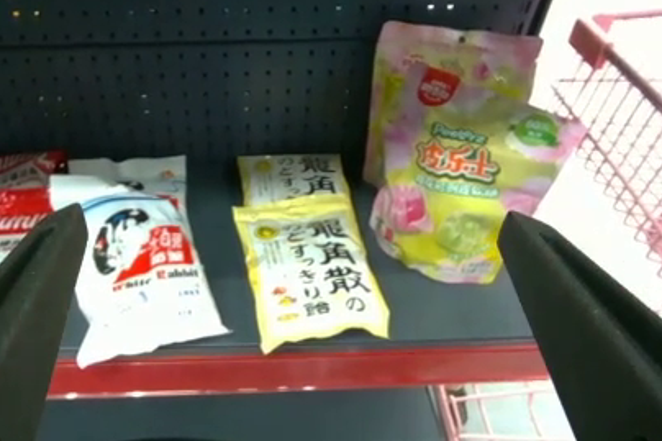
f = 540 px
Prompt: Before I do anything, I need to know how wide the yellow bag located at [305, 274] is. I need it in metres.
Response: It measures about 0.120 metres.

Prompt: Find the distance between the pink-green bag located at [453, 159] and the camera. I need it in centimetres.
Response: I'd say 49.9 centimetres.

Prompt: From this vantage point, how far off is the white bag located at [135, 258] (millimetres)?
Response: I'd estimate 511 millimetres.

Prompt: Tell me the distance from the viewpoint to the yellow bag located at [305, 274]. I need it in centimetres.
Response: About 53.7 centimetres from the camera.

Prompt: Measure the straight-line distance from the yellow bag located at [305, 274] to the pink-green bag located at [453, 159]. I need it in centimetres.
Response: roughly 17.6 centimetres

